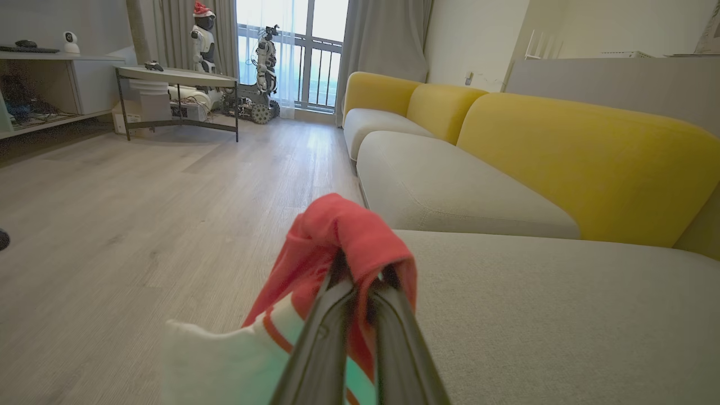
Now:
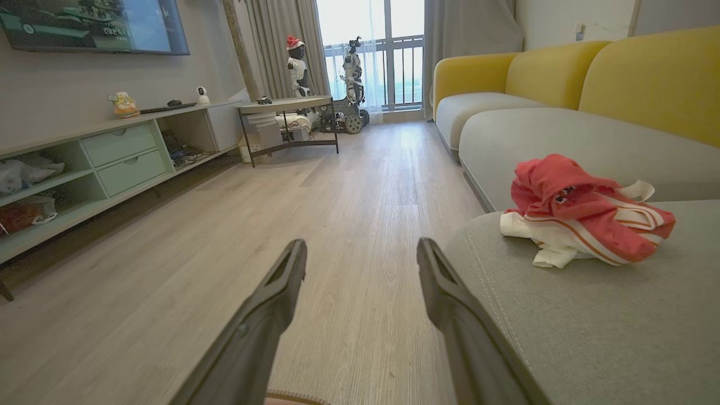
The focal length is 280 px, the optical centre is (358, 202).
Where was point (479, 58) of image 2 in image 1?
[388, 79]
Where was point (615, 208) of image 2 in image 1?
moved
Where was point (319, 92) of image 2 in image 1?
[226, 71]
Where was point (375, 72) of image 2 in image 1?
[291, 66]
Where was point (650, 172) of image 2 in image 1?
[485, 208]
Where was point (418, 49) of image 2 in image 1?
[336, 55]
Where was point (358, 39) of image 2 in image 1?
[275, 28]
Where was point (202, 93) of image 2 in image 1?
[71, 40]
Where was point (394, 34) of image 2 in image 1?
[314, 33]
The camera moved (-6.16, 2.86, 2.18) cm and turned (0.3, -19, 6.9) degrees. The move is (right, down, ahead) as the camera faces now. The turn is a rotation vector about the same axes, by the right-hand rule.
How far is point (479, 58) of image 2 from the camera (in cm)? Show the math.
Match in image 1: (388, 79)
Lens distortion: small
With the camera's turn undone = (388, 79) rotated by (-0.3, 19, -6.9) degrees = (472, 61)
Disparity in x = 472 − 479 = -7 px, too small to triangulate
Estimated depth ≈ 250.8 cm
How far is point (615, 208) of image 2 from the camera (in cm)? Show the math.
Match in image 1: it moved, so can't triangulate
Estimated depth ≈ 29.8 cm
